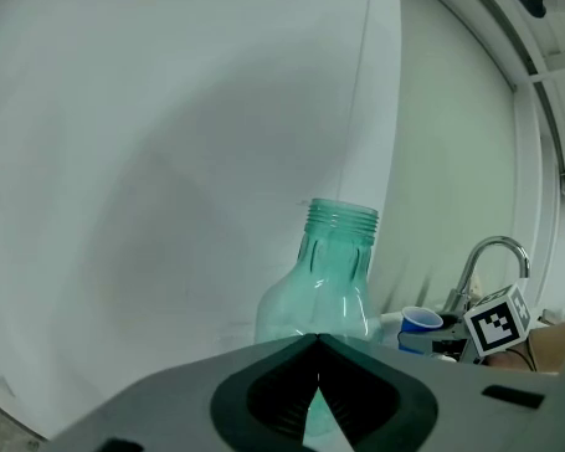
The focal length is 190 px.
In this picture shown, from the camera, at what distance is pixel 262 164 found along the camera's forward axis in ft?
0.844

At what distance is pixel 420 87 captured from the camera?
461 mm

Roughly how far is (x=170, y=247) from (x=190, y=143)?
141 mm

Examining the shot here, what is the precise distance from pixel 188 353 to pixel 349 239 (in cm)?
30.6

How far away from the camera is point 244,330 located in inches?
10.36

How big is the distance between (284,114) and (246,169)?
0.099 metres

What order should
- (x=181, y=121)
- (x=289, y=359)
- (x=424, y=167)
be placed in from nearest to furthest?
1. (x=289, y=359)
2. (x=181, y=121)
3. (x=424, y=167)

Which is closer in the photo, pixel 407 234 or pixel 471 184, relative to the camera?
pixel 407 234

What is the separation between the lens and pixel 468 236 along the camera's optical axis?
0.569 metres

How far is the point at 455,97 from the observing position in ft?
1.665

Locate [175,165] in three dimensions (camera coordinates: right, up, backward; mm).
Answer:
(-143, 81, -237)

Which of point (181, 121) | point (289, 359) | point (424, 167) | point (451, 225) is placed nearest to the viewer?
point (289, 359)

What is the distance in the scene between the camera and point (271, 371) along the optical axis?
0.063 m

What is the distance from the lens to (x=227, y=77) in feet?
0.779

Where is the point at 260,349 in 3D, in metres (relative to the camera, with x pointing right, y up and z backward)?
(-0.013, -0.063, -0.085)

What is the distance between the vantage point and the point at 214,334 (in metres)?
0.260

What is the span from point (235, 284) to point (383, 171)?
303 mm

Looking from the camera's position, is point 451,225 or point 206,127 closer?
point 206,127

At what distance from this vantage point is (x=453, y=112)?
0.507 meters

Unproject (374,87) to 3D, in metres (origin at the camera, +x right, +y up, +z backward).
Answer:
(0.156, 0.258, -0.277)

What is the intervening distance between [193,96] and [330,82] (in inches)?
8.25

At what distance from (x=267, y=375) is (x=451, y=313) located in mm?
361
